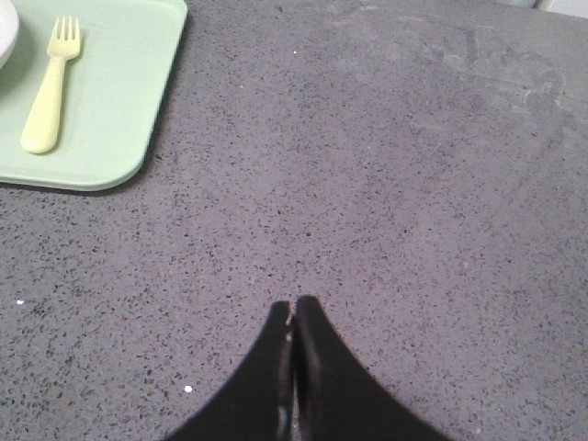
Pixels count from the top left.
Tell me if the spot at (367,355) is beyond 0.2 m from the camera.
yep
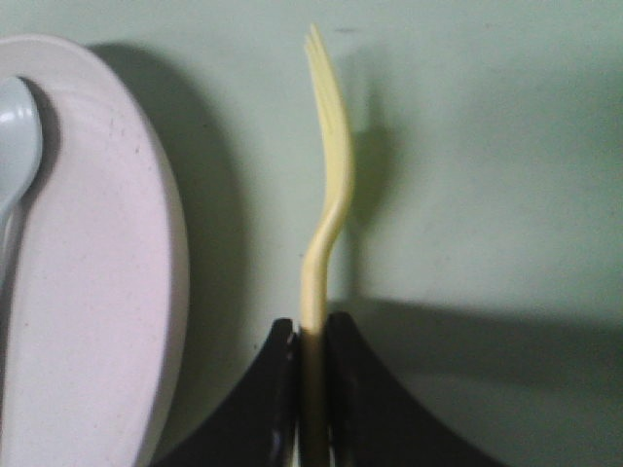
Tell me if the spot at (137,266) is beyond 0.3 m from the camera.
nope
